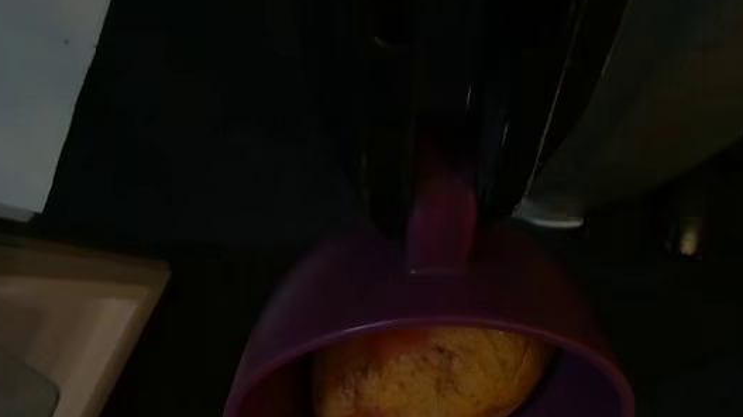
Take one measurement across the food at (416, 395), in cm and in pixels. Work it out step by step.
Actual size ≈ 6.1 cm
Endpoints: (314, 402), (531, 389)
Size in pixels = sqrt((531 - 314)^2 + (402 - 389)^2) = 217 px
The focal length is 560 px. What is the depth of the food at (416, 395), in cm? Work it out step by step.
Depth = focal length * actual size / size in pixels = 560 * 6.1 / 217 = 15.7 cm
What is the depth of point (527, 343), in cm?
13.6
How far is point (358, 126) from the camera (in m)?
0.07
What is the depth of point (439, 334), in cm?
13.1
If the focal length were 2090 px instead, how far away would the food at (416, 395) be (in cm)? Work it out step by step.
Depth = focal length * actual size / size in pixels = 2090 * 6.1 / 217 = 58.8 cm
